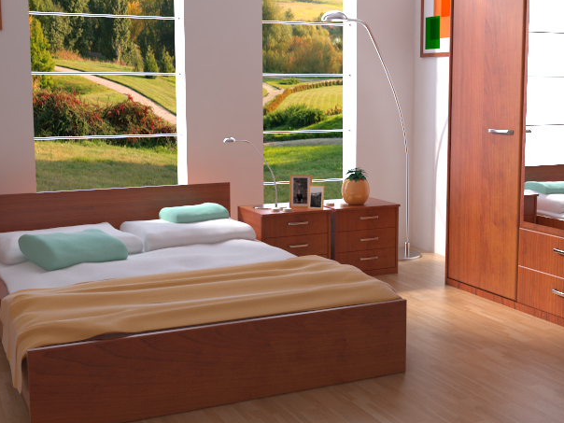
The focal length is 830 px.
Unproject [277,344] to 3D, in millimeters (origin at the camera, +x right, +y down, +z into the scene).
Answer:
(-14, 485, 3050)

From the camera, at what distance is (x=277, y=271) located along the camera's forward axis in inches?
141

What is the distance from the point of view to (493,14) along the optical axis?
4.19 metres

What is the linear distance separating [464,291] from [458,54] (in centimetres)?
131

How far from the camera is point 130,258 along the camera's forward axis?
13.3 ft

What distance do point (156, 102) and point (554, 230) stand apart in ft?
13.5

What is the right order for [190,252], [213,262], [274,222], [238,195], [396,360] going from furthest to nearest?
[238,195]
[274,222]
[190,252]
[213,262]
[396,360]

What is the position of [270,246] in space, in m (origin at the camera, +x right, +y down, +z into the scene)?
(-0.06, 0.18, 4.26)

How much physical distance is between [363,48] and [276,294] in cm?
278

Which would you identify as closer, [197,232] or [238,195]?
[197,232]

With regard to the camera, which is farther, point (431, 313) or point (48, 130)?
point (48, 130)

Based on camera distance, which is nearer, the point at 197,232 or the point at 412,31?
the point at 197,232

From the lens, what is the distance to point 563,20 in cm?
374

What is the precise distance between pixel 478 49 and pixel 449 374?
6.17 feet

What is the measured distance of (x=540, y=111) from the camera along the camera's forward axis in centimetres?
392

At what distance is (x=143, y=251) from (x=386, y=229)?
1.51 meters

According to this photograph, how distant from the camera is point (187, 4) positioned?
16.4ft

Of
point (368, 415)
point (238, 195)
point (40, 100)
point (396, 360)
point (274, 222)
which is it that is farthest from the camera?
point (40, 100)

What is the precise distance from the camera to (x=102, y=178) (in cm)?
704

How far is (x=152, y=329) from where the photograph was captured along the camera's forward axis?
2.88m

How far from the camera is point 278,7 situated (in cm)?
722

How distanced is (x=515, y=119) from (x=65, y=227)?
7.94 ft

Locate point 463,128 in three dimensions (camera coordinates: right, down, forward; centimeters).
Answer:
(100, -46, 449)
